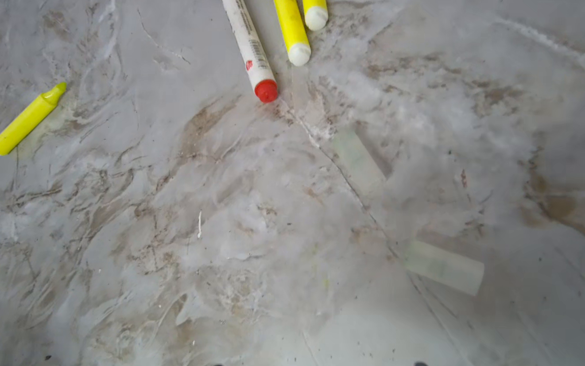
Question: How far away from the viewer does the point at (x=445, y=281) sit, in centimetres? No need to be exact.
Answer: 14 cm

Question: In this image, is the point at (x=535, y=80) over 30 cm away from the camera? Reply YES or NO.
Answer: NO

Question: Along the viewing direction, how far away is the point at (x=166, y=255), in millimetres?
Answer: 233 mm

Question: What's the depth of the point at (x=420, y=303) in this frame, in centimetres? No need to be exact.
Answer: 15 cm

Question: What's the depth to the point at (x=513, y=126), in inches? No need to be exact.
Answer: 6 in

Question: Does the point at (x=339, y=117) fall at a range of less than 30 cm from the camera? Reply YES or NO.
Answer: YES

